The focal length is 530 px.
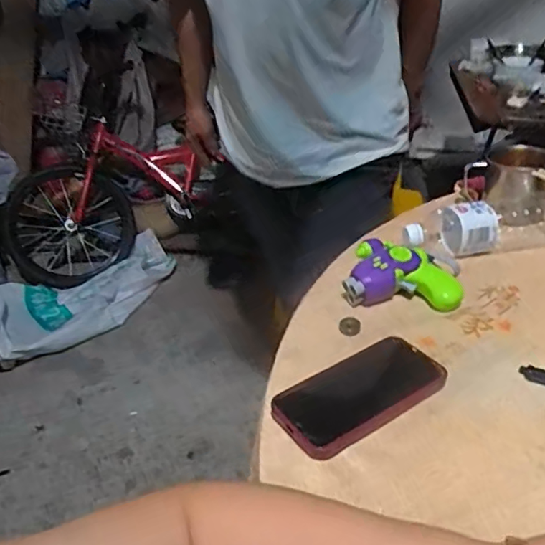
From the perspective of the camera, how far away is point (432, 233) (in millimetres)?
724

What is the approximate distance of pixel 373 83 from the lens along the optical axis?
935 mm

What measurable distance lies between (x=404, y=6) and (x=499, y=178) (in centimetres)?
34.7

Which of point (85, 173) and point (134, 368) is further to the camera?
point (85, 173)

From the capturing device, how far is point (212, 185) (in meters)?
1.947

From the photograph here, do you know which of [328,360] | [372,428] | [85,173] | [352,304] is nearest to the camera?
[372,428]

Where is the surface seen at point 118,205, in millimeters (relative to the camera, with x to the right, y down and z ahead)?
(-565, -246, 1963)

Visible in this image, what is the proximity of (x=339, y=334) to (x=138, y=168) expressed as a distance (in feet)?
4.905

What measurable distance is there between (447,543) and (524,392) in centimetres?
24.2

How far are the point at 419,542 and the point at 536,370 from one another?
27.0 centimetres

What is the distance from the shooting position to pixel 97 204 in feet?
6.407

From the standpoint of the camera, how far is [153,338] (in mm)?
1678

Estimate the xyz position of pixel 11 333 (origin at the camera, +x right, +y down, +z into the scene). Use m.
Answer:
(-0.780, 0.183, 1.595)

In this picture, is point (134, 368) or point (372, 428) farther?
point (134, 368)

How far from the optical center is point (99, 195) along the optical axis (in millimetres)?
1929

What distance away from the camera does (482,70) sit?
1.750 m

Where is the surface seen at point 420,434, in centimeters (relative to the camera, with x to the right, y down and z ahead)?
(12.7, 14.0, 45.9)

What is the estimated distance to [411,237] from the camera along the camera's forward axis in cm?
67.4

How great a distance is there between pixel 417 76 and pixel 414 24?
0.095m

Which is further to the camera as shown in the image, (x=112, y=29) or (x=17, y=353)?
(x=112, y=29)

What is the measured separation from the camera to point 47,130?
183.6 cm

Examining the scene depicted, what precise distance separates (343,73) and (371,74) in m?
0.052

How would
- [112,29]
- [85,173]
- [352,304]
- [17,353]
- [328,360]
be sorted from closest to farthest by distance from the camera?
1. [328,360]
2. [352,304]
3. [17,353]
4. [112,29]
5. [85,173]
